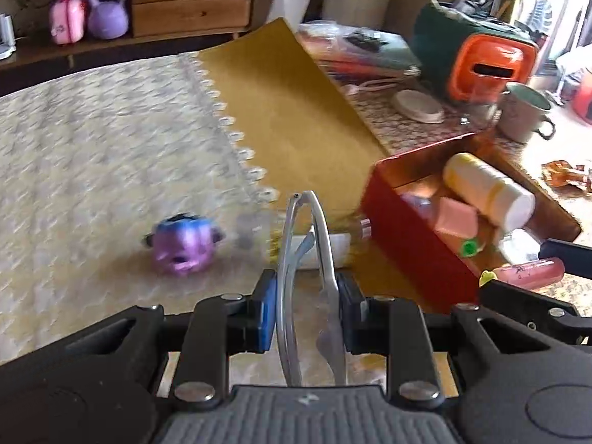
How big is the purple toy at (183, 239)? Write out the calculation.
Physical size ≈ 4.6 cm
Edge pixels: (170, 217), (201, 268)
Apparent size = √((201 − 170)² + (268 − 217)²) = 60 px
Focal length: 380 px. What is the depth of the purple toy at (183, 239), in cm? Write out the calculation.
Distance from the camera = focal length × physical size ÷ apparent size = 380 × 4.6 ÷ 60 = 29.1 cm
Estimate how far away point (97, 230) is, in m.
0.319
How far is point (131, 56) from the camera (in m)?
1.425
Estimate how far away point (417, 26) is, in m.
0.607
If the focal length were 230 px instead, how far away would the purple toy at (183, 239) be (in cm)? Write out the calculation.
Distance from the camera = focal length × physical size ÷ apparent size = 230 × 4.6 ÷ 60 = 17.6 cm
